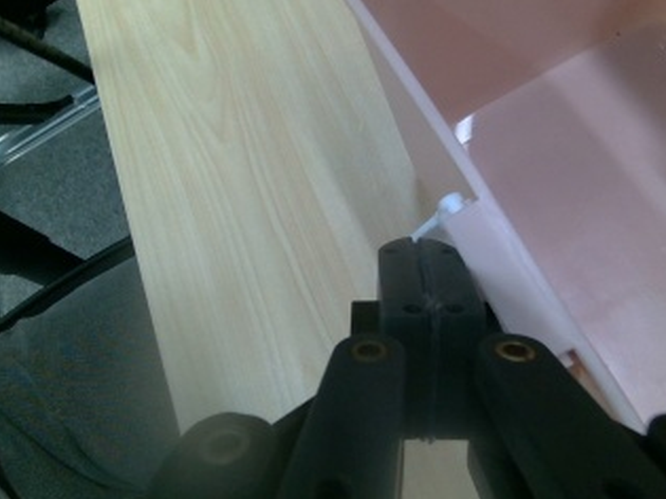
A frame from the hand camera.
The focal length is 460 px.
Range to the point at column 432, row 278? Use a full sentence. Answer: The estimated depth of the point at column 432, row 278 from the camera is 92 millimeters.
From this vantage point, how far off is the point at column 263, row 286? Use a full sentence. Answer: Relative to the camera, the point at column 263, row 286 sits at a depth of 241 millimeters.
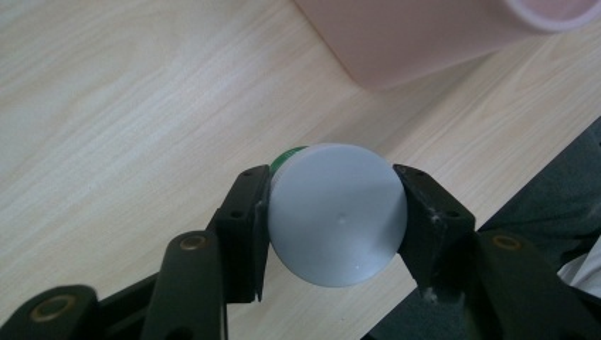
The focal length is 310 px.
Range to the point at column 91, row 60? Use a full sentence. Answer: The estimated depth of the point at column 91, row 60 from the camera is 175 millimeters.
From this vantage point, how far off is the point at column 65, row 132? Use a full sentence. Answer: Relative to the camera, the point at column 65, row 132 sits at a depth of 175 millimeters.
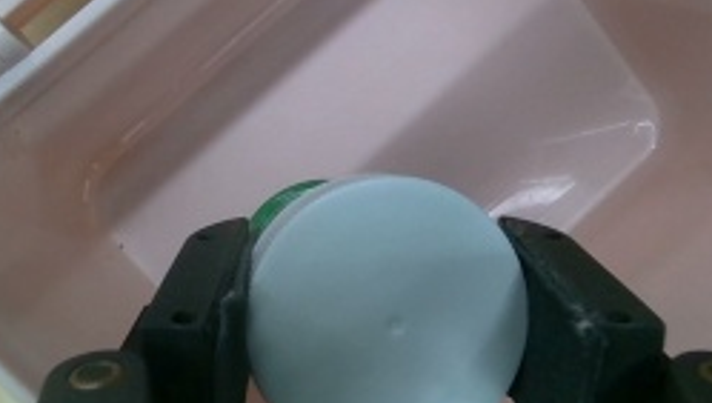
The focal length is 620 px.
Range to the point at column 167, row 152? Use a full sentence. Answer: The estimated depth of the point at column 167, row 152 from the camera is 229 millimeters.
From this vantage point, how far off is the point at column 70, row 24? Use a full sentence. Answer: Relative to the camera, the point at column 70, row 24 sits at a depth of 106 millimeters.
